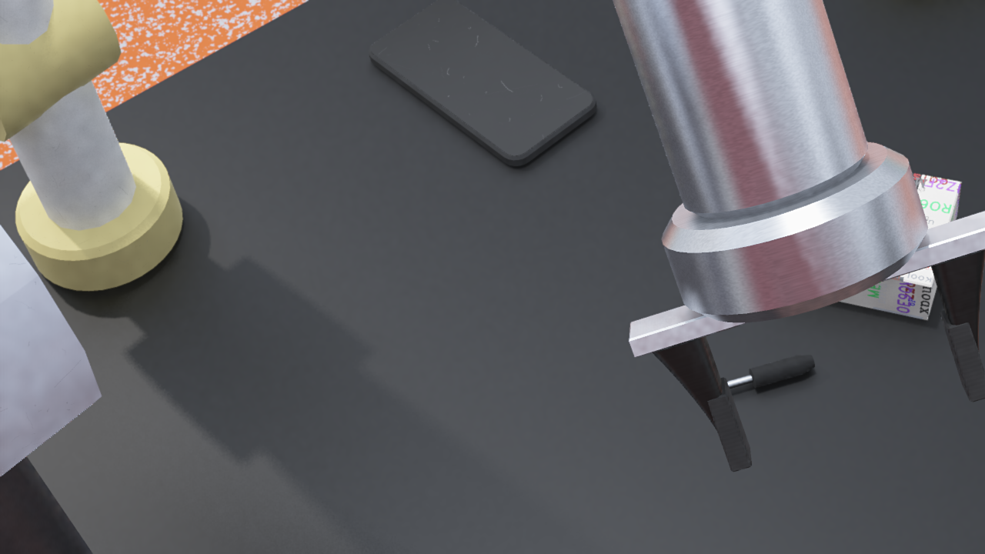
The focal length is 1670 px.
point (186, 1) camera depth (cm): 246.4
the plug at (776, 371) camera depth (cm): 84.6
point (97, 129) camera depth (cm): 89.7
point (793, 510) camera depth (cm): 80.5
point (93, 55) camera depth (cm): 85.6
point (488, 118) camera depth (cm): 98.8
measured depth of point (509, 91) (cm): 100.0
